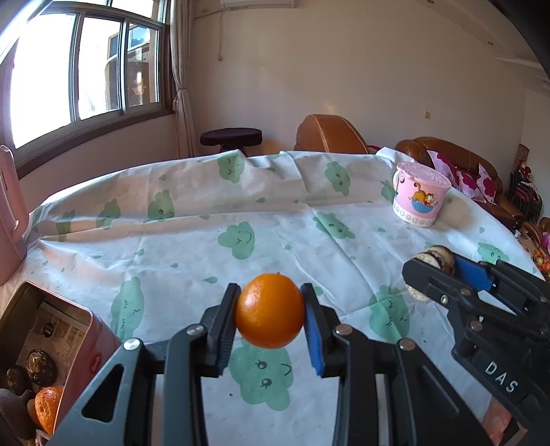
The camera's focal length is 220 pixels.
[request] Quick one: depth of the surface at (280, 234)? Use a full sentence.
[reply] The estimated depth of the surface at (280, 234) from the camera is 26.0 cm.
[request] Next, the distance between the tablecloth at (192, 241) and the surface at (189, 86). Use a full sentence.
[reply] The vector from the tablecloth at (192, 241) to the surface at (189, 86) has a length of 245.7 cm.
[request] please estimate depth for the tablecloth at (192, 241)
Use a full sentence.
[reply] The tablecloth at (192, 241) appears at a camera distance of 24.2 cm.
[request] Estimate the true distance between the surface at (353, 213) and the surface at (248, 352). Use a full sentence.
[reply] The vector from the surface at (353, 213) to the surface at (248, 352) has a length of 25.2 cm.
[request] How far does the camera sit from the surface at (314, 255)? Use a full sentence.
[reply] The camera depth at the surface at (314, 255) is 22.8 cm.
[request] Please identify which of the surface at (353, 213) and the surface at (311, 54) is nearest the camera. Use a full sentence.
[reply] Checking the surface at (353, 213) against the surface at (311, 54), the one with less depth is the surface at (353, 213).
[request] Work out how far the surface at (189, 86) is from the camera's viewpoint. Use a full sentence.
[reply] The distance between the lens and the surface at (189, 86) is 191.9 cm.
